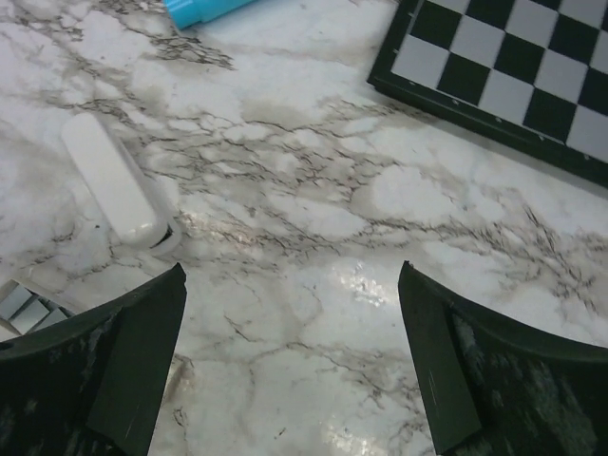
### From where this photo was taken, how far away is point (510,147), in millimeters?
301 mm.

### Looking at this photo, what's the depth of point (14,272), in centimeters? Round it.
26 cm.

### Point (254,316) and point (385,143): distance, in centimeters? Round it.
17 cm.

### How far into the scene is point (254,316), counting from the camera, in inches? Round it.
11 in.

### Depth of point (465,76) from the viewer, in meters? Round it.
0.29 m.

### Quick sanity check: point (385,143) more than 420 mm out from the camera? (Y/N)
N.

